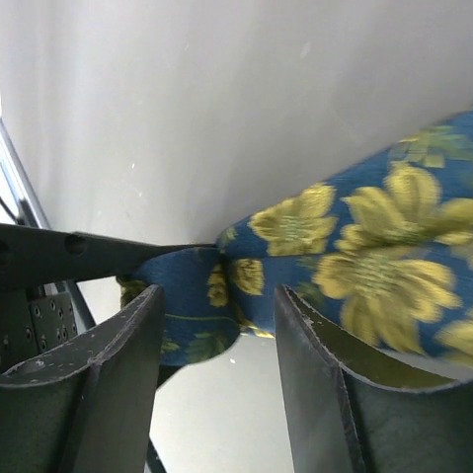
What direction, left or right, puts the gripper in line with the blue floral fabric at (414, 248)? Right.
